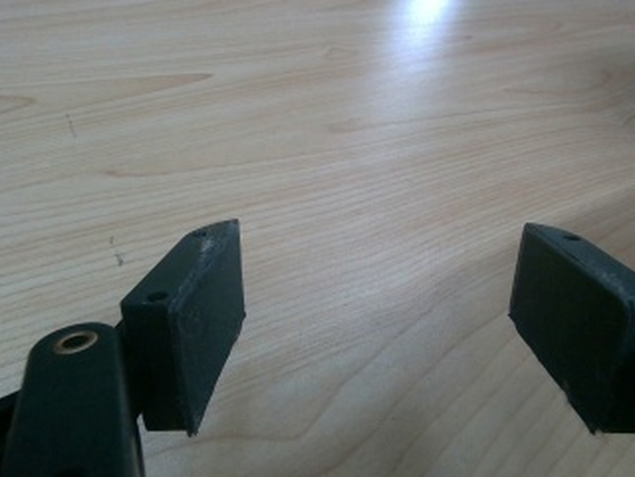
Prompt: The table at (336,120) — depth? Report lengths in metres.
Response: approximately 0.197 m

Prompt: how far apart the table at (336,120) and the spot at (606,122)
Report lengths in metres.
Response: approximately 0.158 m

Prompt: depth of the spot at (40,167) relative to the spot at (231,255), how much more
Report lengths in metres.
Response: approximately 0.062 m

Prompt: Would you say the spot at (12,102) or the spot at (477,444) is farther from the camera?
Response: the spot at (12,102)

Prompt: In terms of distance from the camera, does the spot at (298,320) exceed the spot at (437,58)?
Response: nope

